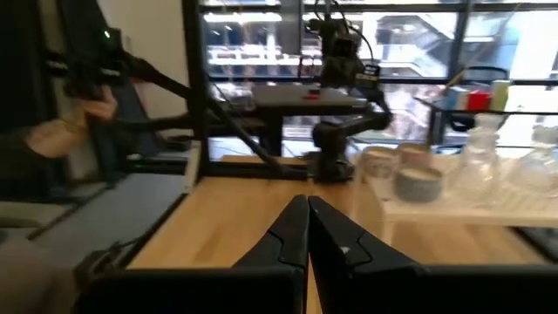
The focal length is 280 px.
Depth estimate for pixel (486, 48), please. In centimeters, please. Roughly 335.4 cm.
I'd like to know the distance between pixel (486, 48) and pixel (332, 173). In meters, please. 3.693 m or so.
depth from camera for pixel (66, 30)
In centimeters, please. Maybe 219.6 cm.
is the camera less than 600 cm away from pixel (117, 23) Yep
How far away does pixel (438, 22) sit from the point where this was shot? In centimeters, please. Around 337.7 cm.
